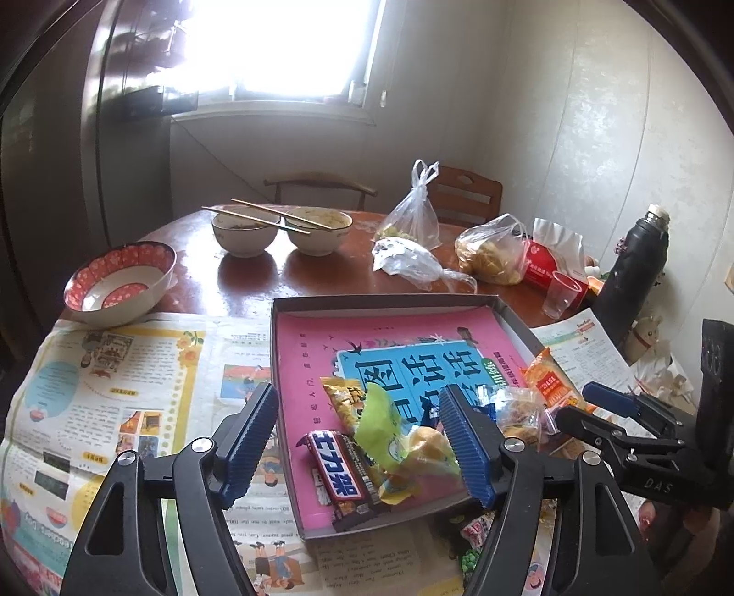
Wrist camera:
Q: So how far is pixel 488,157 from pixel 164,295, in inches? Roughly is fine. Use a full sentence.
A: The vector from pixel 488,157 to pixel 164,295 has a length of 60 inches.
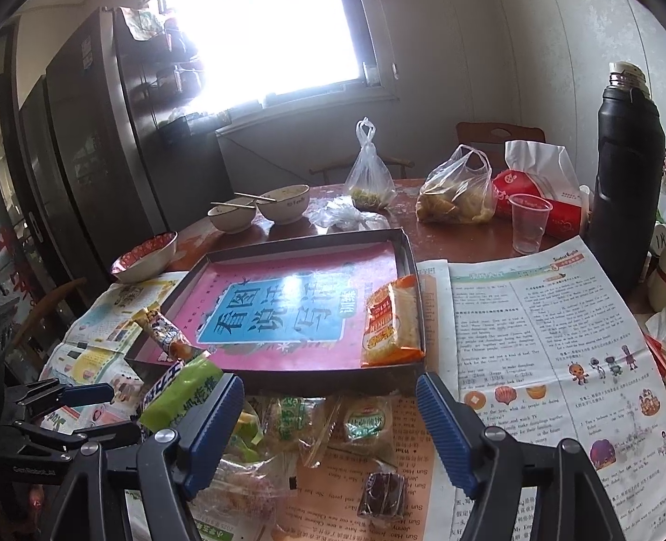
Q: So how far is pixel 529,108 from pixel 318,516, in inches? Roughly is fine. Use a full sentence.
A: The vector from pixel 529,108 to pixel 318,516 has a length of 60 inches.
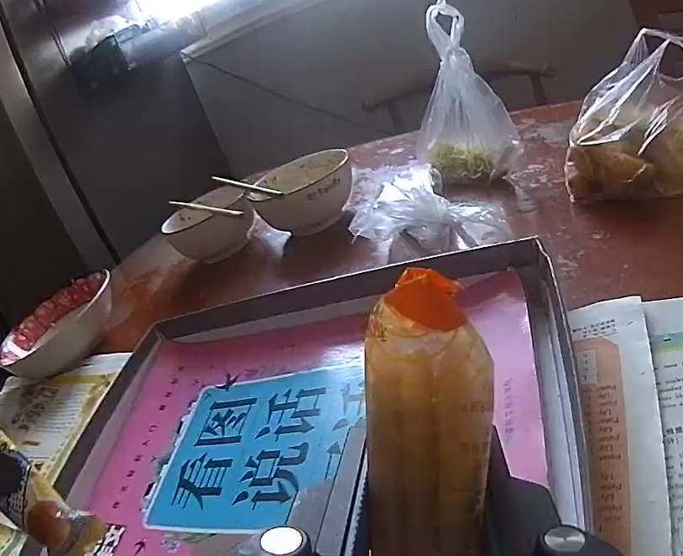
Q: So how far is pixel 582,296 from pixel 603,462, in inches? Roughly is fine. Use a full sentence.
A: The vector from pixel 582,296 to pixel 603,462 has a length of 5 inches.
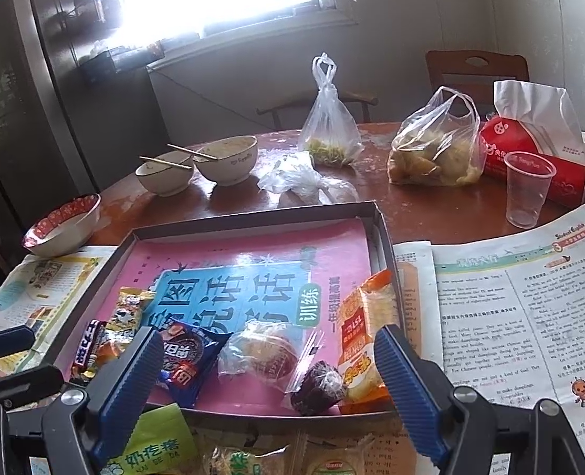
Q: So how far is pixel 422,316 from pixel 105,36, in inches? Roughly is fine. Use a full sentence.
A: The vector from pixel 422,316 to pixel 105,36 has a length of 50 inches.
